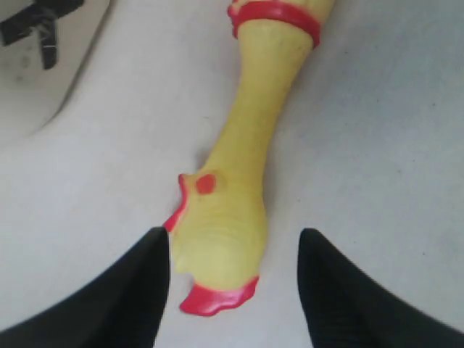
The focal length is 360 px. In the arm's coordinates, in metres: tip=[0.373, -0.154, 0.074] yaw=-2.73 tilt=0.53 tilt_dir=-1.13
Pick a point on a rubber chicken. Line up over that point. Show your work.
Rubber chicken: at (218, 226)
Spot straight below the gripper: (237, 243)
Error right in the image ≈ -0.009 m
Error up in the image ≈ 0.008 m
Image right, in the arm's axes = (cos(yaw), sin(yaw)) = (cos(-2.73), sin(-2.73)) = (-0.916, -0.400)
Image up, in the arm's axes = (-sin(yaw), cos(yaw)) = (0.400, -0.916)
Move = error right * image right + error up * image up = -0.009 * (-0.916, -0.400) + 0.008 * (0.400, -0.916) = (0.011, -0.004) m
Target = tip + move = (0.373, -0.154) + (0.011, -0.004) = (0.384, -0.158) m
Length of the move = sqrt(0.011^2 + (-0.004)^2) = 0.012 m
Lined up before the move (within 0.02 m)? 0.012 < 0.02, so yes
